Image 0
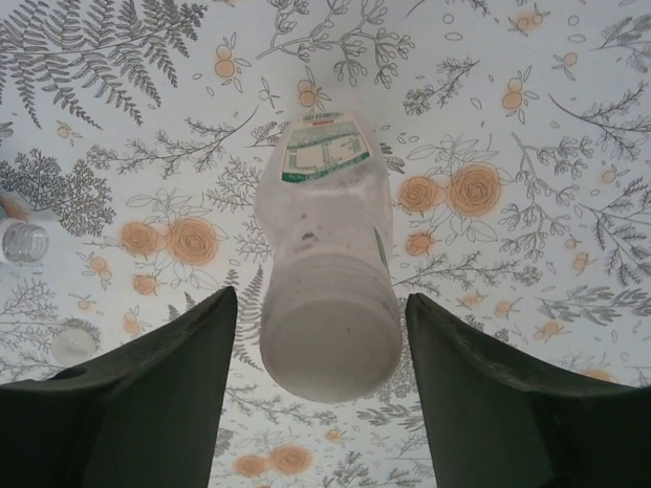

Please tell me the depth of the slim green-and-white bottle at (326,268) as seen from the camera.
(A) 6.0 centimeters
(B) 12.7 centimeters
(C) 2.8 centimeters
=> (B)
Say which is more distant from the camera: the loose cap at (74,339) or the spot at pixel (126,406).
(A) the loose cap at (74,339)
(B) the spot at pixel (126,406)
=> (A)
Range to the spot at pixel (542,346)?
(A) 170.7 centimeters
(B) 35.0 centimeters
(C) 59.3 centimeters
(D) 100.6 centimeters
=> (B)
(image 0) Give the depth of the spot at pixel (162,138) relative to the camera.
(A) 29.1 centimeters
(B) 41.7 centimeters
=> (A)
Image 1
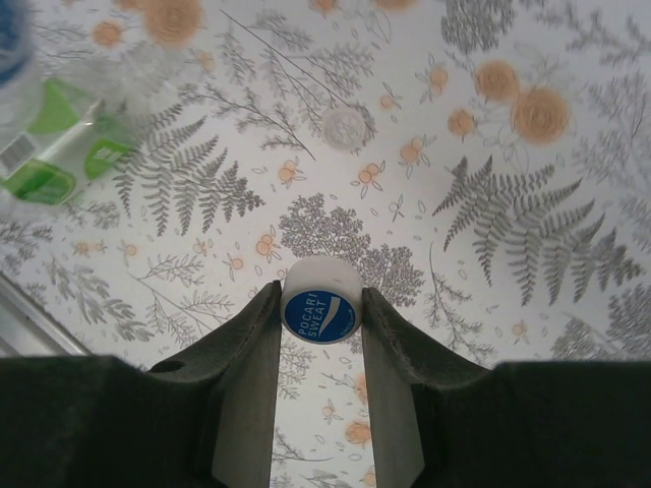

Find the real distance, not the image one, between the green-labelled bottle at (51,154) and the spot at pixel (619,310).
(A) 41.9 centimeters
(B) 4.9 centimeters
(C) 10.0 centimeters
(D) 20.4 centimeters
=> (A)
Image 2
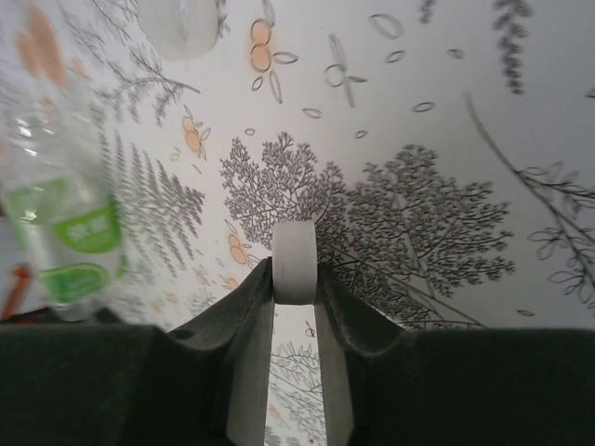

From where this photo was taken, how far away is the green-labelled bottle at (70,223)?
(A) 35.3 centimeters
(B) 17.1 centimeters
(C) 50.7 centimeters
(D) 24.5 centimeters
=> (D)
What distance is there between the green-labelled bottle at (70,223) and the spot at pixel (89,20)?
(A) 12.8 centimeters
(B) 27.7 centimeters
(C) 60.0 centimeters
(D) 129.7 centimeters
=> (A)
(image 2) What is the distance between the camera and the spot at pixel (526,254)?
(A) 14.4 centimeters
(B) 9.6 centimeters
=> (B)
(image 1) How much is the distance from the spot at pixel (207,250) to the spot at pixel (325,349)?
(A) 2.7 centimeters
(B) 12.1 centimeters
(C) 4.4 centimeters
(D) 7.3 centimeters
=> (B)
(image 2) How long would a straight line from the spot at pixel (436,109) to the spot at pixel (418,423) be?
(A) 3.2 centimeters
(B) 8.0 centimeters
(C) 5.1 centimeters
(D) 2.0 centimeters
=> (B)
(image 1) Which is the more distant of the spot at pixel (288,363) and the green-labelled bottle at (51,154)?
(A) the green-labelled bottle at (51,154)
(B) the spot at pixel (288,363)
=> (B)
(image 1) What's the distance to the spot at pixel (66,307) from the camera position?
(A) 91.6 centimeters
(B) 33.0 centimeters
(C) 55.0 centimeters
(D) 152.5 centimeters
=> (B)
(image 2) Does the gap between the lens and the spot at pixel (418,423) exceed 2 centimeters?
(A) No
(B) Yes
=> (B)
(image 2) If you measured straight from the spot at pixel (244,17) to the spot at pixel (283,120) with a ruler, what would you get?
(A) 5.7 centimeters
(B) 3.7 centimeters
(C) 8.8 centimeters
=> (B)
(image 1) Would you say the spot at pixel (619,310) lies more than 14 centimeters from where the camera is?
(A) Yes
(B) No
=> (A)
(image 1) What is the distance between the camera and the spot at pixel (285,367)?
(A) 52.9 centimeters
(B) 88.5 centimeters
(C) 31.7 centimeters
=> (C)
